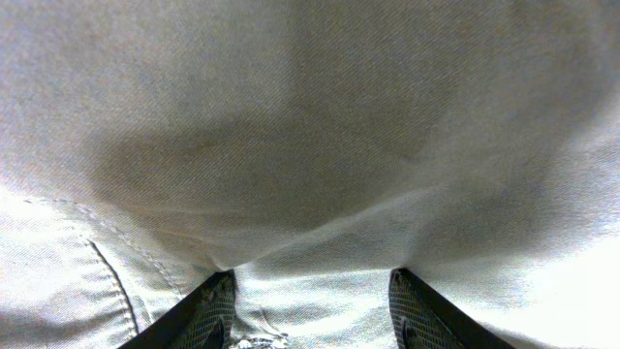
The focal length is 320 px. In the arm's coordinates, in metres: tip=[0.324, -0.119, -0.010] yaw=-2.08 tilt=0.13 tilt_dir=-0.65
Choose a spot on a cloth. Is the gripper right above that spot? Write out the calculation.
Cloth: pixel (310, 145)
Spot straight below the gripper: (309, 279)
Gap right in the image ≈ 0.001 m
Gap up in the image ≈ 0.044 m
Image right, in the arm's axes = (cos(yaw), sin(yaw)) = (cos(-2.08), sin(-2.08)) = (-0.487, -0.873)
Image up, in the arm's axes = (-sin(yaw), cos(yaw)) = (0.873, -0.487)
Move = gap right · image right + gap up · image up = 0.001 · (-0.487, -0.873) + 0.044 · (0.873, -0.487) = (0.038, -0.022) m
Target = tip + move = (0.324, -0.119) + (0.038, -0.022) = (0.362, -0.141) m
Length of the move = √(0.038² + (-0.022)²) = 0.044 m
Lined up (within 0.02 m)? 0.044 ≥ 0.02, so no
